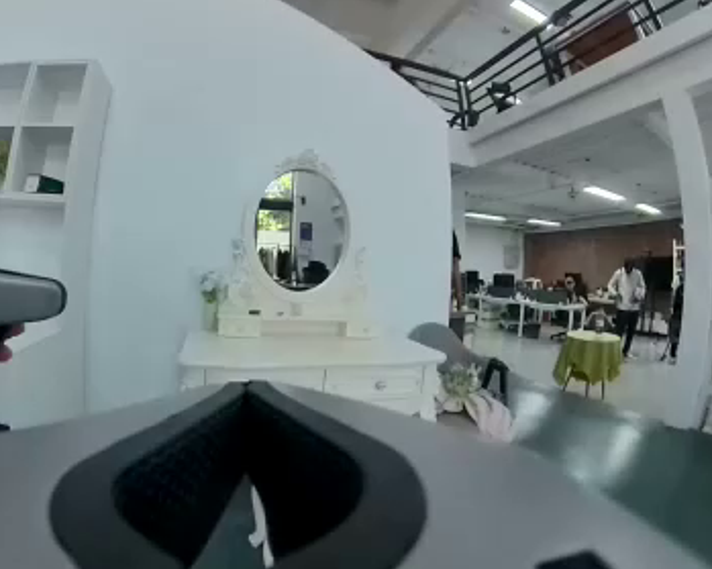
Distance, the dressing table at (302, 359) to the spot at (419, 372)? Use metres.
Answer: about 0.46 metres
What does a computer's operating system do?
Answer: It manages the computer's hardware and lets other programs run on it.
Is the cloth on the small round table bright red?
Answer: No, the cloth on the round table is green.
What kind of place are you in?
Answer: I'm in a large indoor space with white walls, an upper railing and desks in the background.
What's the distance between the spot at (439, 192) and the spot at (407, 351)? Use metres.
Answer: about 0.94 metres
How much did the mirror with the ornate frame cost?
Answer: I can't tell from the photo.
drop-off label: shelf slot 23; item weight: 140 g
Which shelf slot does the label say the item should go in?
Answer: Shelf slot 23
